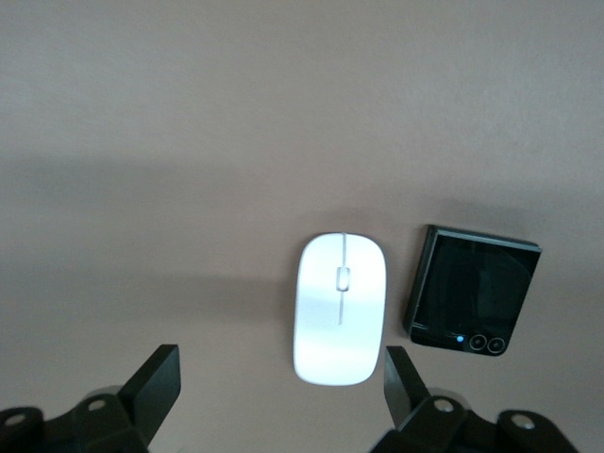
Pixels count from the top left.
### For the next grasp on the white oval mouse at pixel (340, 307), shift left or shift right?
Right, I think.

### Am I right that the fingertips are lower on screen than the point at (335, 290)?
Yes.

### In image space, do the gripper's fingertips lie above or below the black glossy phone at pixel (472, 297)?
In the picture, the gripper's fingertips are below the black glossy phone at pixel (472, 297).

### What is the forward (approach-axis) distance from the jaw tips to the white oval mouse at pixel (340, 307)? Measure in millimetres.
Around 71 millimetres forward.

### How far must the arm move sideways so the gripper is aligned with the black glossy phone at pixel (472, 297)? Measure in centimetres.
Around 12.3 centimetres to the right.

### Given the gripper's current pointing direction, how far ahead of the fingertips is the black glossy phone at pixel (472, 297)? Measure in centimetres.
The black glossy phone at pixel (472, 297): 8.2 centimetres.

